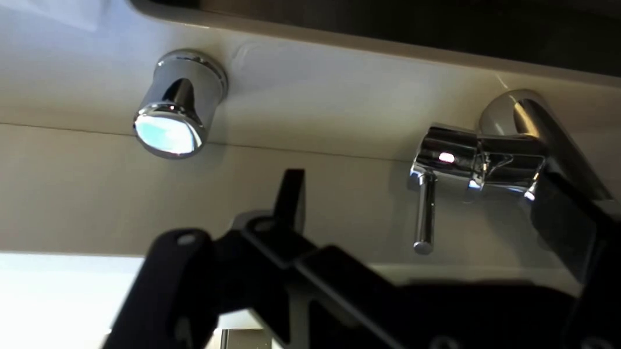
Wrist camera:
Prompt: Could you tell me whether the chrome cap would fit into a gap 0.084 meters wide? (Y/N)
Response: Y.

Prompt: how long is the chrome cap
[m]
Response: About 0.07 meters.

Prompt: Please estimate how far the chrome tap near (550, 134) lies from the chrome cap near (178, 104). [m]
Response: About 0.24 meters.

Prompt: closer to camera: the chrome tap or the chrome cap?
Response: The chrome cap.

